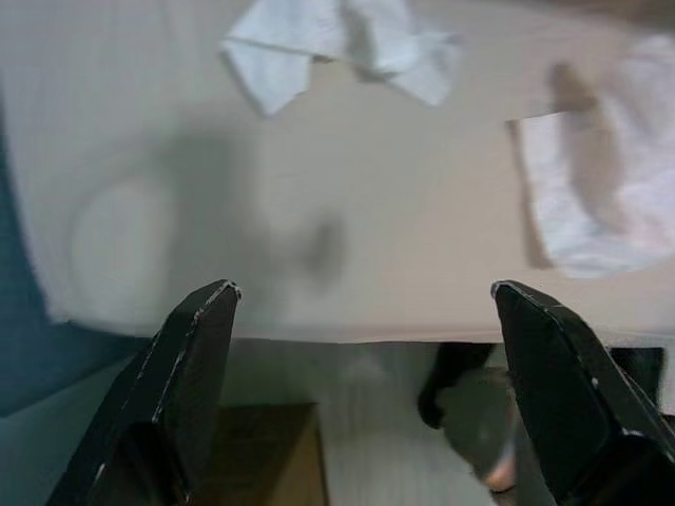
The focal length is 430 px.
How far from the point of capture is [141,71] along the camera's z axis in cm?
31.9

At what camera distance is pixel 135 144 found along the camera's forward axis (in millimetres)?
319

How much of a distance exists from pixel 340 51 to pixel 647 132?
0.583 feet

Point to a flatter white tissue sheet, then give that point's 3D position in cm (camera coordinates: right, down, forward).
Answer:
(602, 179), at (14.3, -3.8, 23.3)

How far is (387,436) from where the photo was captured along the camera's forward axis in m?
0.803

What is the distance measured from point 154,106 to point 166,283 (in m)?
0.130

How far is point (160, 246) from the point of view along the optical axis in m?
0.314

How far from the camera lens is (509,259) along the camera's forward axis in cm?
25.3

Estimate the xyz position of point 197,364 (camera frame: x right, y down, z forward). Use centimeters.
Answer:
(-2.6, 2.1, 8.0)

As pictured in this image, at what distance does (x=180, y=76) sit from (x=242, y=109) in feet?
0.185

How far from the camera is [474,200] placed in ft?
0.848

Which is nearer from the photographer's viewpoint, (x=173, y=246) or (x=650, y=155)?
(x=650, y=155)

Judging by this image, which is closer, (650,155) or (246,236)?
(650,155)

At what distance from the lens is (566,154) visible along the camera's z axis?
0.241 meters

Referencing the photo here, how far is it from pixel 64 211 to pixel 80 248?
32mm

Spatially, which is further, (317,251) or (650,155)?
(317,251)

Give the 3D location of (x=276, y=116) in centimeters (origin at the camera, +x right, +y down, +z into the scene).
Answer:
(-4.2, -9.0, 29.0)

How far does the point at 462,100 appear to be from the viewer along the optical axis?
25.8 cm
